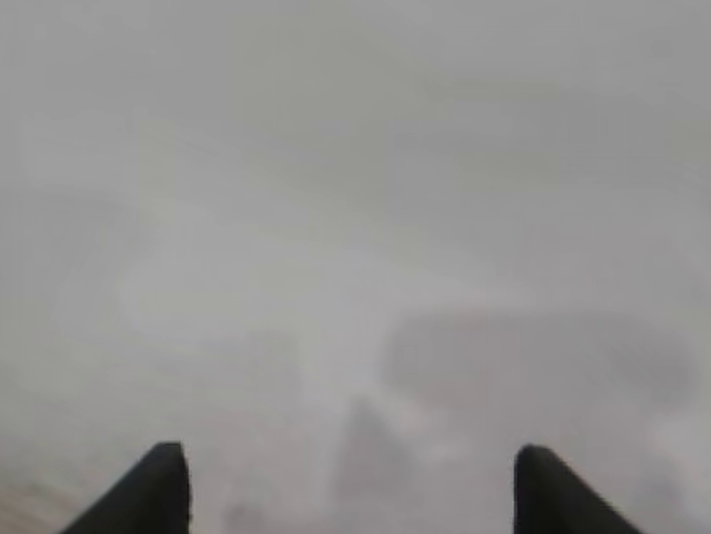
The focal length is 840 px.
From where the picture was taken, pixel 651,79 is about 28cm away.
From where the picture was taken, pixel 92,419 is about 27cm away.
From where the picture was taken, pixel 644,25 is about 28cm away.
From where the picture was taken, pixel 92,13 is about 32cm away.
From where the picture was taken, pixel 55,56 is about 32cm away.
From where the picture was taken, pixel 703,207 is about 26cm away.
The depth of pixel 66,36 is 32cm.
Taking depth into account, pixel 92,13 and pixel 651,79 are 20cm apart.
